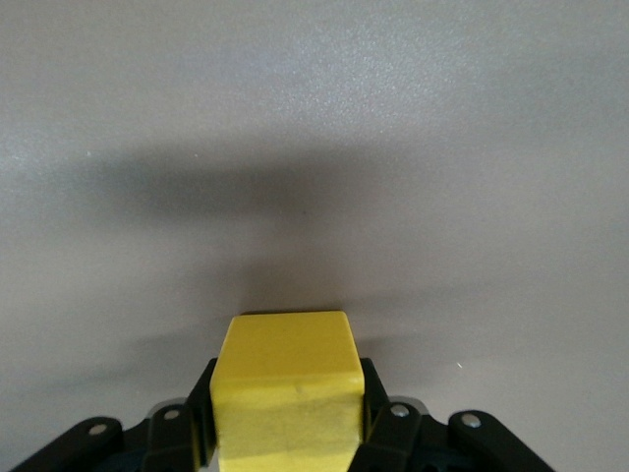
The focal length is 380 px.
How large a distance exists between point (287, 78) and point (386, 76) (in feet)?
0.12

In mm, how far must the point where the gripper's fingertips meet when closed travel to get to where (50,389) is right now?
111

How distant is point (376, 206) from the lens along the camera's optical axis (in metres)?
0.15

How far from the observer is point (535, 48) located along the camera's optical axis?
135 millimetres

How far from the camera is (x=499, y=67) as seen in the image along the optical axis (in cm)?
13.6

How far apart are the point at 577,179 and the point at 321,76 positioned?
0.11 m

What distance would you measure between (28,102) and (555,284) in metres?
0.22

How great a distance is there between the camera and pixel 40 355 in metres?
0.17

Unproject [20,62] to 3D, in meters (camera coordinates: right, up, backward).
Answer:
(-0.106, 0.062, -0.135)

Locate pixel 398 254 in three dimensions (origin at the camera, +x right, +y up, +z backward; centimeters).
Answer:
(3.3, -0.7, -15.5)

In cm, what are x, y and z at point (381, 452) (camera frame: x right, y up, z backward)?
(1.5, -5.0, -8.8)

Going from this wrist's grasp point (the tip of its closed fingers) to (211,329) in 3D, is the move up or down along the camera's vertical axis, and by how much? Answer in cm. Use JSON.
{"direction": "up", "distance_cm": 2.0}

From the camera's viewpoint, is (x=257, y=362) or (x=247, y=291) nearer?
(x=257, y=362)

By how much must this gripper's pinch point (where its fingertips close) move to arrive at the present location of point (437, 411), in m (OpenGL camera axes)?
(0.068, -0.022, -0.014)

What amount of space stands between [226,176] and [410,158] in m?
0.07

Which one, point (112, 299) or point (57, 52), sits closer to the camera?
point (57, 52)

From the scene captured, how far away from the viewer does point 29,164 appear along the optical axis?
0.14 metres

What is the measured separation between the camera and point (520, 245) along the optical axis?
155 mm

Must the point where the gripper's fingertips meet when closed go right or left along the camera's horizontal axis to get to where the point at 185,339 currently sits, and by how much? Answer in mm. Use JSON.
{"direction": "left", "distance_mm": 46}

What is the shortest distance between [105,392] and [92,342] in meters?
0.03

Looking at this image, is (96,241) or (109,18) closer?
(109,18)

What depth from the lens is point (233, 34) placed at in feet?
0.44

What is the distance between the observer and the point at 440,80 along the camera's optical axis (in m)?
0.14

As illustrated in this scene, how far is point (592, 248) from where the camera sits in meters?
0.15

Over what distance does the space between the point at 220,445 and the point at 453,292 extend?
10.7 centimetres
